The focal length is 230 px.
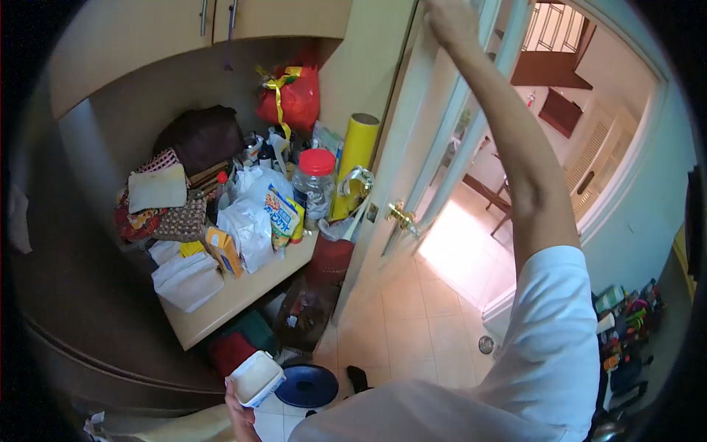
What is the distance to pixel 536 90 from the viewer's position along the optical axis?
153.3 cm

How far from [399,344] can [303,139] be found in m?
1.33

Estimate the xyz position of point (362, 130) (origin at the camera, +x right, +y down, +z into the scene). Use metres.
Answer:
(0.016, -0.252, 0.584)

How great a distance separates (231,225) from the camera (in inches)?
21.80

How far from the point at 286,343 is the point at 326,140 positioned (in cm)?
109.8

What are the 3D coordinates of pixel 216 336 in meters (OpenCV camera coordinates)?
(-0.549, 0.446, 0.683)

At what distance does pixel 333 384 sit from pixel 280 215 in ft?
2.84

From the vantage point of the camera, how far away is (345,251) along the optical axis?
721 mm

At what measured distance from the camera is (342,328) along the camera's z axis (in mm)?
1309

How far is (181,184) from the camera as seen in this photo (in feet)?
1.74

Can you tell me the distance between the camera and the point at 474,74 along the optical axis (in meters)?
0.21

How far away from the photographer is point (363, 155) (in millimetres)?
636

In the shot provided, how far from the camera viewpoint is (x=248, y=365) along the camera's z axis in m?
0.41

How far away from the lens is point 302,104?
62.2cm

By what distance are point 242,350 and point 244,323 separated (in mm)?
120

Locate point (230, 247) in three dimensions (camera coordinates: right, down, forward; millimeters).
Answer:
(-322, 63, 514)

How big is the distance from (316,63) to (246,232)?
0.56 meters
